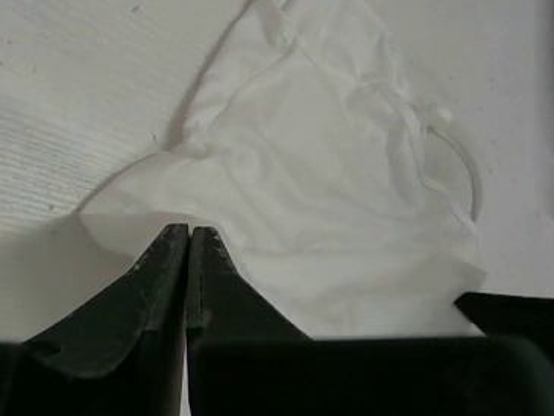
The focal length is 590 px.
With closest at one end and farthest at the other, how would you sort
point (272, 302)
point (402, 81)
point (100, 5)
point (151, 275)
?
point (151, 275) → point (100, 5) → point (272, 302) → point (402, 81)

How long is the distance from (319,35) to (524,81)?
320mm

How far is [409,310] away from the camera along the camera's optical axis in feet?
1.398

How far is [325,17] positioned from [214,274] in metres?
0.314

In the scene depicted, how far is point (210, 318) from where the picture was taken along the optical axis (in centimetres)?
8.8

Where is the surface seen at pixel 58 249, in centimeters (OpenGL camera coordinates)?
(-9.3, -1.8, -24.4)

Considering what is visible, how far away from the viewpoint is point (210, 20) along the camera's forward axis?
314 millimetres

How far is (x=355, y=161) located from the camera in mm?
400

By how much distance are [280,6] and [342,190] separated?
0.399ft

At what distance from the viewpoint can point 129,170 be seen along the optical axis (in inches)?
10.69

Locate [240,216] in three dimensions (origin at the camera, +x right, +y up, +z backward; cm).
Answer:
(-2.0, -0.4, -32.1)

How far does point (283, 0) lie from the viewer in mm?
358

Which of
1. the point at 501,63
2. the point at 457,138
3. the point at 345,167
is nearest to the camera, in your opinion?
the point at 345,167

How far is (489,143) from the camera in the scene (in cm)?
54.7

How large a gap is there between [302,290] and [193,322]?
0.878 feet

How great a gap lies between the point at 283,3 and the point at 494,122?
27.9 centimetres

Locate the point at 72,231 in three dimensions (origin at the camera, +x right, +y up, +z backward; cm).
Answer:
(-8.9, -1.0, -24.9)

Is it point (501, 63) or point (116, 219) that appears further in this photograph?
point (501, 63)

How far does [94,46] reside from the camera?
0.858 ft

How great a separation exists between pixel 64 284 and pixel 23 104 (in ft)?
0.257

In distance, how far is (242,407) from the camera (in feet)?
0.108

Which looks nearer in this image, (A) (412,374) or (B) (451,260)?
(A) (412,374)

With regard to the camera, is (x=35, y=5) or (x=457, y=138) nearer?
(x=35, y=5)
